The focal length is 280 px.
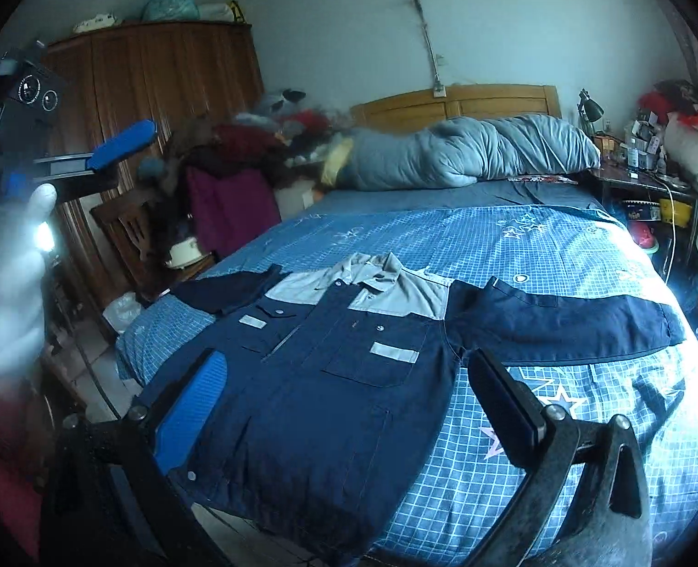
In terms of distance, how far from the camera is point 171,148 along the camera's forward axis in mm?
1253

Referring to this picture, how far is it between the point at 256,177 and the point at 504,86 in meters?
1.71

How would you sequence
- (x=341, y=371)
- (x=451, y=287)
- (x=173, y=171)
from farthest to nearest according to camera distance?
(x=173, y=171) → (x=451, y=287) → (x=341, y=371)

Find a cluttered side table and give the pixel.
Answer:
[643, 185]

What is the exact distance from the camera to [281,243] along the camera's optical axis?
3.590ft

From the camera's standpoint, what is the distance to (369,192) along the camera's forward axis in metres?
1.51

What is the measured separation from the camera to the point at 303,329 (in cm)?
53.6

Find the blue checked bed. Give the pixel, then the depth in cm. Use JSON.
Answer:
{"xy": [487, 240], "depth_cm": 70.2}

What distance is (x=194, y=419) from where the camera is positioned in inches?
3.16

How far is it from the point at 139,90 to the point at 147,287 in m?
1.35

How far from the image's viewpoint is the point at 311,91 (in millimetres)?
1950

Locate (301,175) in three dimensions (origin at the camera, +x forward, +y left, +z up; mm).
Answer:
(1729, 308, 706)

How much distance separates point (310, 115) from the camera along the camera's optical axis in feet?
6.30

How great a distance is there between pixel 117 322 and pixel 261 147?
4.421 feet

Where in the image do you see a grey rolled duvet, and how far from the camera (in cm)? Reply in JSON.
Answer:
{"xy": [464, 153], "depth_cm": 114.0}

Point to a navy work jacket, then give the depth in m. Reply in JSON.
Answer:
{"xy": [331, 378], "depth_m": 0.406}

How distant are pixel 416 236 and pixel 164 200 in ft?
4.19

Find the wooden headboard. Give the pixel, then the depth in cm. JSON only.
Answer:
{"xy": [455, 100], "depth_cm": 150.4}

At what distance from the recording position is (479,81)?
4.509 ft

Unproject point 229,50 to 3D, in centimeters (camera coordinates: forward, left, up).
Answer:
(166.3, 104.1, 201.9)

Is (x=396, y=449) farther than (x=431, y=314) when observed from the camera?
No

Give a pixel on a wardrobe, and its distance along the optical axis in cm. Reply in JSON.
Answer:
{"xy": [156, 89], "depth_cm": 125.4}

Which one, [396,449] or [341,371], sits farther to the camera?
[341,371]
